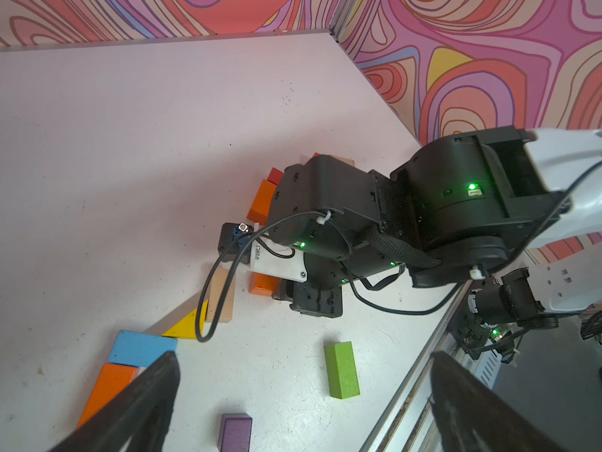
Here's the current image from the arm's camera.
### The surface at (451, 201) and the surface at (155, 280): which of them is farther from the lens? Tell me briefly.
The surface at (155, 280).

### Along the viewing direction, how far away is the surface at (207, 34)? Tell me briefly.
Maybe 55.7 cm.

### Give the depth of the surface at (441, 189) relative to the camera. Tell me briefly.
Roughly 16.8 cm from the viewpoint.

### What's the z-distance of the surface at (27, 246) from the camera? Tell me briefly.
Around 28.5 cm.

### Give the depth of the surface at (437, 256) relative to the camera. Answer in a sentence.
I'd estimate 16.6 cm.

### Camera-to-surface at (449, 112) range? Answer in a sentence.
The camera is 67.1 cm from the surface at (449, 112).

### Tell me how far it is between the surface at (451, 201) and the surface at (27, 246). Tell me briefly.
Around 42.4 cm, point to point.

